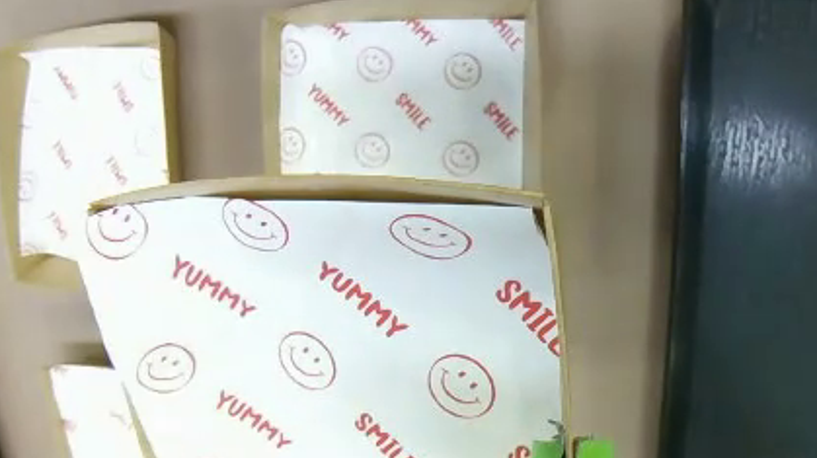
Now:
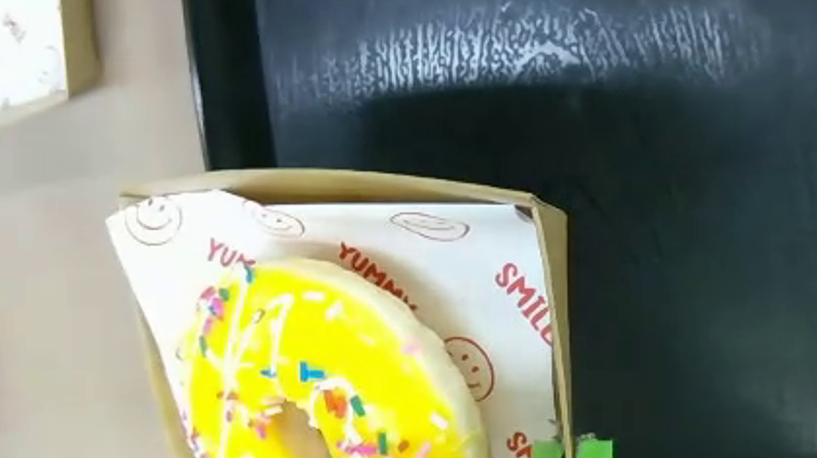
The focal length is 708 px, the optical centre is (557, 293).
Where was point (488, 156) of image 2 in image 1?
out of view
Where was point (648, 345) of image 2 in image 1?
out of view
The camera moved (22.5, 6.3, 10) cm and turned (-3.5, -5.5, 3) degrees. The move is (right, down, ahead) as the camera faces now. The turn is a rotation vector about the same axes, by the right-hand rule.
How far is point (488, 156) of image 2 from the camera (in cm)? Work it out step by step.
Match in image 1: out of view, so can't triangulate
Estimated depth ~ 26.3 cm
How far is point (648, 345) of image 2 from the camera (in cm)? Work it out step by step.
Match in image 1: out of view, so can't triangulate
Estimated depth ~ 28.8 cm
